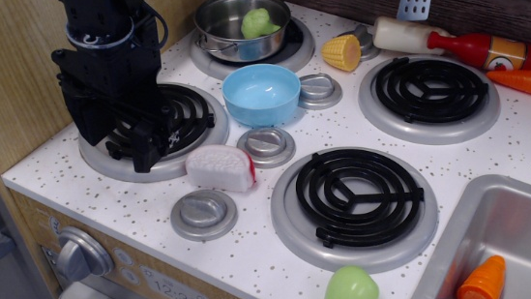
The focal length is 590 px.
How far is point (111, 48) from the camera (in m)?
0.35
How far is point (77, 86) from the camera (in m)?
0.41
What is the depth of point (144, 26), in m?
0.37
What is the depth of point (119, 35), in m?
0.35
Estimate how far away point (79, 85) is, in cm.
40.7
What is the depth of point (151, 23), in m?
0.38
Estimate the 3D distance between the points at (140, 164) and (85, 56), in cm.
8.3
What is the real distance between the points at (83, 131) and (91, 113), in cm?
1.5
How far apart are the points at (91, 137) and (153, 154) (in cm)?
5.4
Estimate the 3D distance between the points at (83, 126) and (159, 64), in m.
0.07
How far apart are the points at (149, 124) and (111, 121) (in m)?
0.08
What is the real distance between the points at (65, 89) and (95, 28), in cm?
7.7
